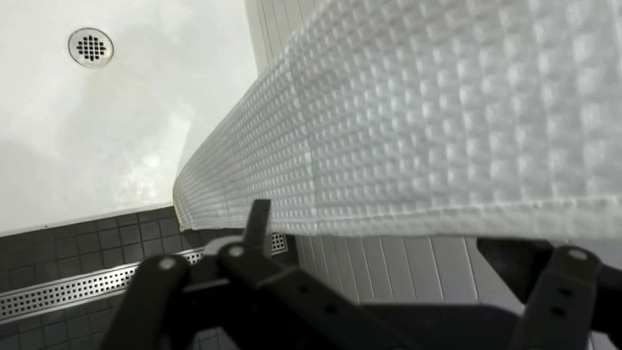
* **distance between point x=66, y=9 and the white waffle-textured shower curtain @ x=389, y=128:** 129 centimetres
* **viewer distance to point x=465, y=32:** 14 centimetres
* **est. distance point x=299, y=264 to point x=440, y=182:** 118 centimetres
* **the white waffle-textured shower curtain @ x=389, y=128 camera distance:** 18 centimetres
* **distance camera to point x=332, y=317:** 8 centimetres
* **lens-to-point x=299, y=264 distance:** 129 centimetres
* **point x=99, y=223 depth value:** 106 centimetres
